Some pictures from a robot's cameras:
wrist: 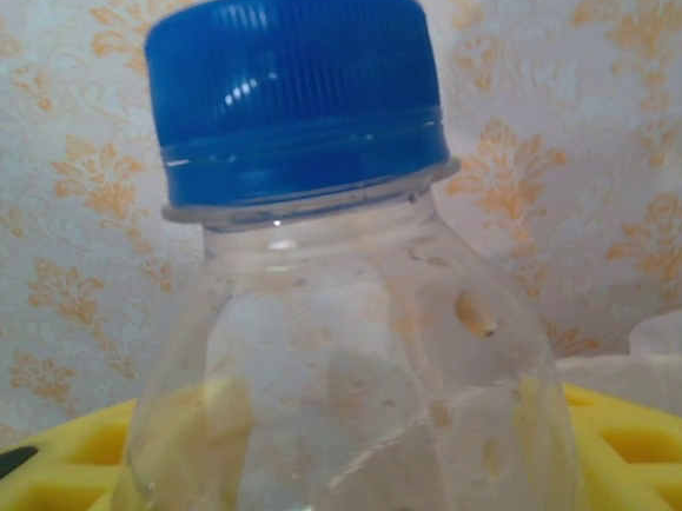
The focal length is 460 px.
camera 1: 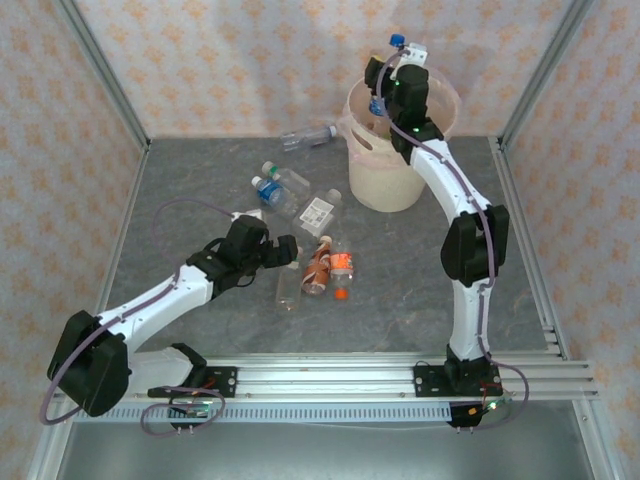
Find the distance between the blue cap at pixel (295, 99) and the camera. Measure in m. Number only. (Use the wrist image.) 0.070
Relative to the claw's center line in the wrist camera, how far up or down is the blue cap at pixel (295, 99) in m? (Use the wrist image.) up by 0.059
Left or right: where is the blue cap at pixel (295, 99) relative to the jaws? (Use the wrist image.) left
